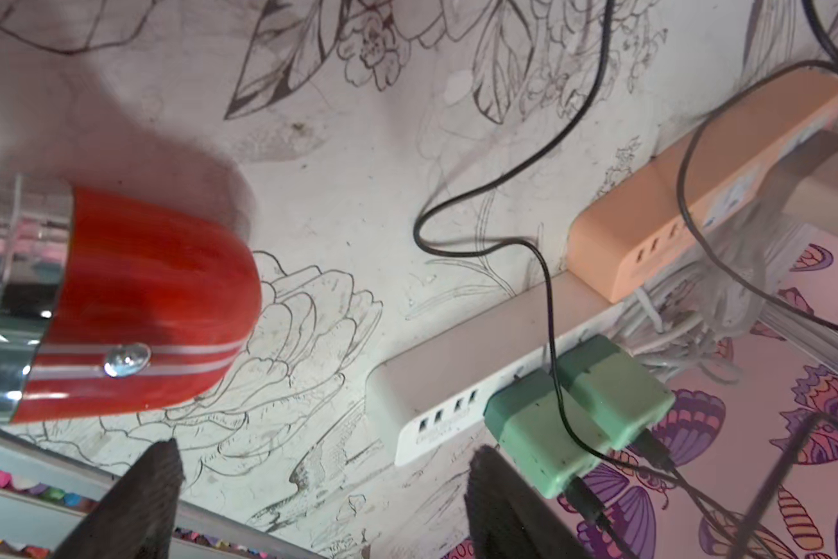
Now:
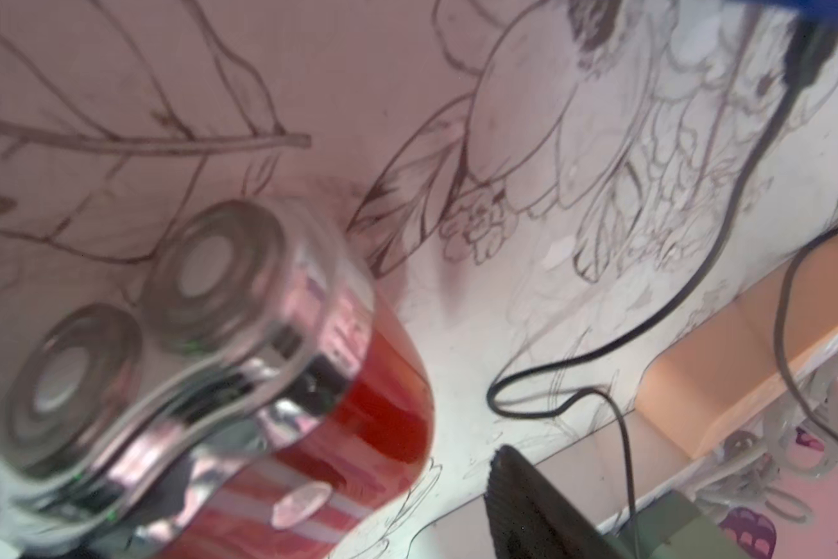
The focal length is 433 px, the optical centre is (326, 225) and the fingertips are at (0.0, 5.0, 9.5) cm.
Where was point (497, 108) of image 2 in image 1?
out of view
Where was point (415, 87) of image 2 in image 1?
out of view
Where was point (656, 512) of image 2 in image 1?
[579, 351]
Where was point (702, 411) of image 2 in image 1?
[614, 254]
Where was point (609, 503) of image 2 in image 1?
[535, 340]
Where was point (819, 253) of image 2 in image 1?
[727, 113]
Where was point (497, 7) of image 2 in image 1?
out of view
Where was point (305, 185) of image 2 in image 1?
out of view
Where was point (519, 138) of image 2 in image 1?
out of view
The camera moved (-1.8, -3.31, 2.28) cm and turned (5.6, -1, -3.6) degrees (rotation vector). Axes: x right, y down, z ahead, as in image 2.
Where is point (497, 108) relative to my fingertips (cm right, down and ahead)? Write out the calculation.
Same point in image 1: out of view, so can't triangulate
Estimated depth ≈ 8.7 cm
Right of the camera ≈ 3.4 cm
Down from the camera ≈ -2.2 cm
From the fingertips = (right, down, depth) - fingertips = (3.4, -2.2, 8.7) - (0.0, 5.0, 9.5) = (3.4, -7.2, -0.8) cm
Between the fingers? no
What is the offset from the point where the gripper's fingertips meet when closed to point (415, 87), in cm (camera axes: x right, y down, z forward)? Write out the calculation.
Same point in image 1: out of view, so can't triangulate
Estimated depth ≈ 7.7 cm
Right of the camera = (x - centre x) · depth / focal length = (415 - 326) · 7.7 / 433 = 1.6 cm
Down from the camera = (y - centre y) · depth / focal length = (87 - 225) · 7.7 / 433 = -2.5 cm
From the fingertips = (right, down, depth) - fingertips = (1.6, -2.5, 7.7) - (0.0, 5.0, 9.5) = (1.6, -7.5, -1.8) cm
Between the fingers? no
